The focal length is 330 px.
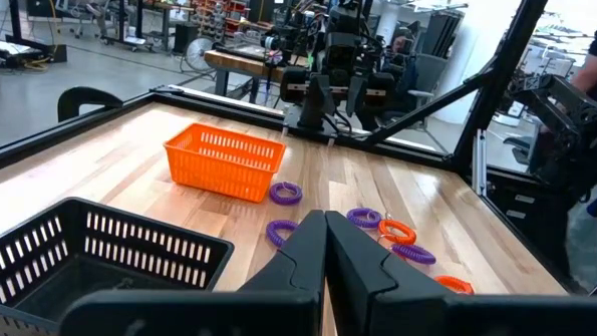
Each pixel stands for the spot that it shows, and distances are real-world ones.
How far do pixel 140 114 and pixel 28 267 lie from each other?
1.519 feet

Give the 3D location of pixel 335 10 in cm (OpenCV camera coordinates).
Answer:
(6.5, -27.6, 57.0)

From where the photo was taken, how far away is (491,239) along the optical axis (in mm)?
506

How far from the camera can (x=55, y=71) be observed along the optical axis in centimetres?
348.1

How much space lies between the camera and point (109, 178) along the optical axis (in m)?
0.425

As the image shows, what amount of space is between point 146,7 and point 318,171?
4.645 metres

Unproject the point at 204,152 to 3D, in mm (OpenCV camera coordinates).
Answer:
(-153, -24, 527)

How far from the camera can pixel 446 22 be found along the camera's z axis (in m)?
3.176

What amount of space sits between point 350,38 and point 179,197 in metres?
0.371

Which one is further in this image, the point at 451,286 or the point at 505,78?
the point at 505,78

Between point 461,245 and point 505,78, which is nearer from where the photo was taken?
point 461,245

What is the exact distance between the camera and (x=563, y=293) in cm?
41.2

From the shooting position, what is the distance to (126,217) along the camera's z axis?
0.281 m

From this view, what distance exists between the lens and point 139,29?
4.221 m

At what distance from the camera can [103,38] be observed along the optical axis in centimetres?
437.9

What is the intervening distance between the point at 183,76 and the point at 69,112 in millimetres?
3494

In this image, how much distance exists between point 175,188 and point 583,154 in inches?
35.53

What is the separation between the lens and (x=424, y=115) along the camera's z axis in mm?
726

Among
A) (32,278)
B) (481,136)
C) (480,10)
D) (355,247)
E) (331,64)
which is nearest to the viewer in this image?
(355,247)

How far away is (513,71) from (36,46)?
4.519 m

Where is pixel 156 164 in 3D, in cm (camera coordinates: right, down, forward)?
(-21.3, -0.4, 48.4)

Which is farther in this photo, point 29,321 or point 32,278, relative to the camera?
point 32,278

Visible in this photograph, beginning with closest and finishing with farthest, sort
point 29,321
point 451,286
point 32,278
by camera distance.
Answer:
point 29,321 < point 32,278 < point 451,286
